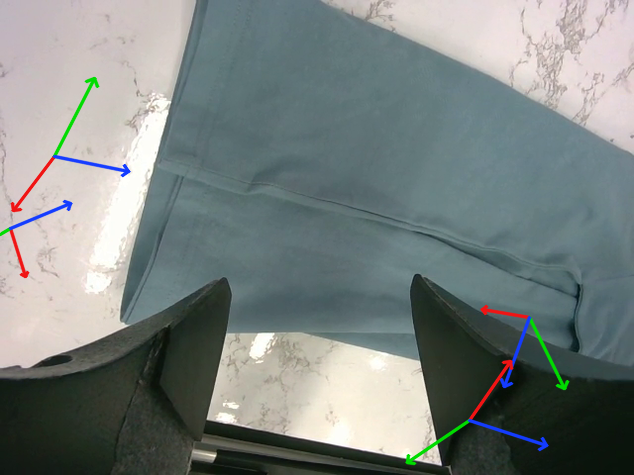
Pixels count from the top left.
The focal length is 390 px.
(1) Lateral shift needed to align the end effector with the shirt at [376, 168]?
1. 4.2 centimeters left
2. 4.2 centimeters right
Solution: 2
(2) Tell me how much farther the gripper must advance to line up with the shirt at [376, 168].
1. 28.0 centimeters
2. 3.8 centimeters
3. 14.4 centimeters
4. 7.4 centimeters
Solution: 3
